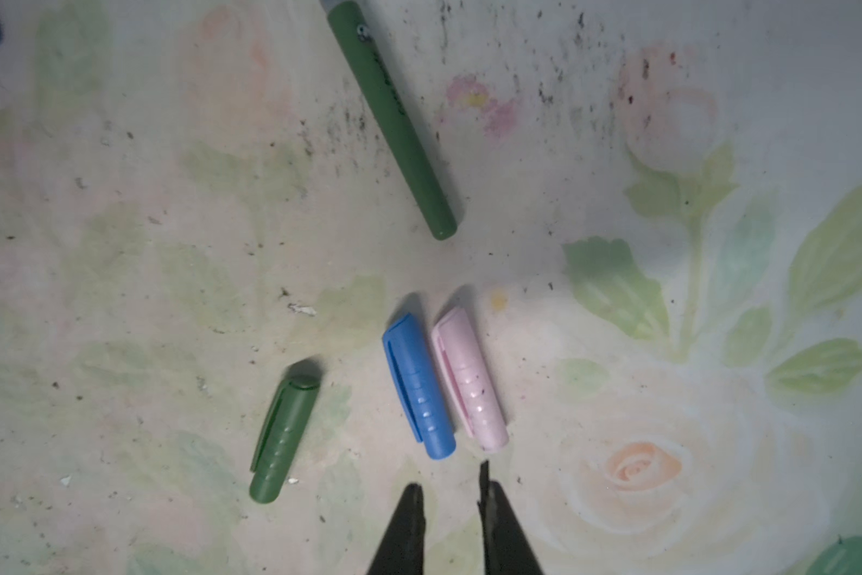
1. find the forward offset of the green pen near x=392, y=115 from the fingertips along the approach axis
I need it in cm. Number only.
8
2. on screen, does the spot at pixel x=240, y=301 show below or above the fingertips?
above
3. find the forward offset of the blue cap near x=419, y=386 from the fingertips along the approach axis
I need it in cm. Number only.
5
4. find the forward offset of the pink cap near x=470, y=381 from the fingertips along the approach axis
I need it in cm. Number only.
5
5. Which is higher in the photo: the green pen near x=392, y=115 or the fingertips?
the green pen near x=392, y=115
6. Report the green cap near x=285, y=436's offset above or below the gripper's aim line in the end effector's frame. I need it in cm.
3 down
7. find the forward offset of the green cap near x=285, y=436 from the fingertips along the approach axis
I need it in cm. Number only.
5
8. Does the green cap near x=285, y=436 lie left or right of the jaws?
left
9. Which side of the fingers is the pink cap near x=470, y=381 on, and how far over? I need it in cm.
1 right
